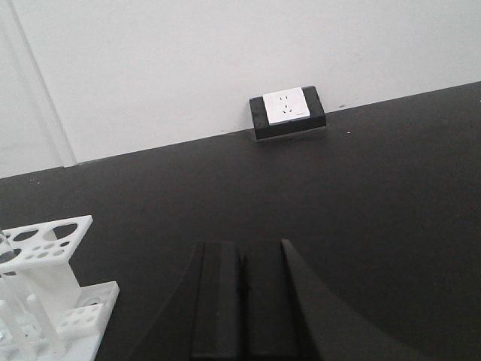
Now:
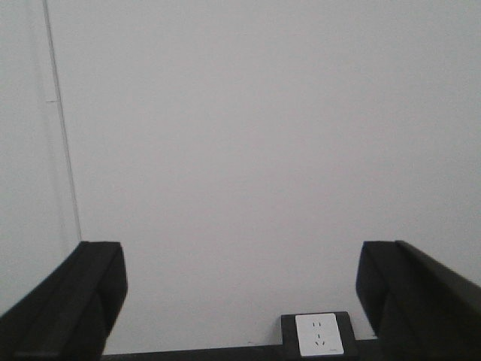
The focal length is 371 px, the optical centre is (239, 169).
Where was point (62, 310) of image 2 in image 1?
on the gripper
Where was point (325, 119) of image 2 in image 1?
out of view
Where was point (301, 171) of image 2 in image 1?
out of view
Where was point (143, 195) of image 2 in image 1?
out of view
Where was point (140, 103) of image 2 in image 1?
out of view
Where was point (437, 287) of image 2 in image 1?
on the gripper
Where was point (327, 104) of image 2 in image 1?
out of view
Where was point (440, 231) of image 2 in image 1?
out of view
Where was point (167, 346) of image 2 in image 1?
[144, 145]
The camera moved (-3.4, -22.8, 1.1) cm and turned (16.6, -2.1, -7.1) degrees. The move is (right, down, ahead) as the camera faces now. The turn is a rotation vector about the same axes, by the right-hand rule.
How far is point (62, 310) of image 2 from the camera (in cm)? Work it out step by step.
Same point in image 1: it moves with the camera, so can't triangulate
Depth by eye ≈ 8.3 cm
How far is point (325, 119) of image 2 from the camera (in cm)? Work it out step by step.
Same point in image 1: out of view, so can't triangulate
Depth by eye ≈ 76.8 cm
